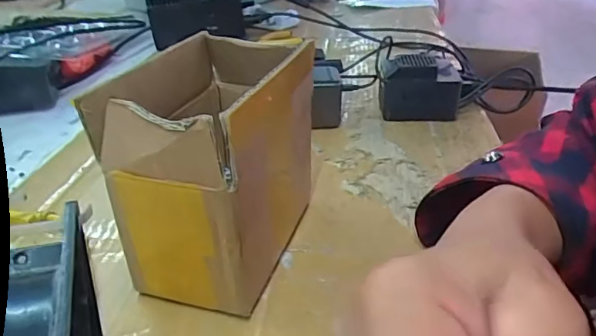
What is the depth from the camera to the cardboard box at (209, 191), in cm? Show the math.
Edge pixels: (204, 32), (204, 308)
True size parallel to the image plane: about 17.2 cm
Apparent size = 308 - 32 = 276 px
Focal length: about 490 px
Depth = focal length * true size / apparent size = 490 * 17.2 / 276 = 30.5 cm
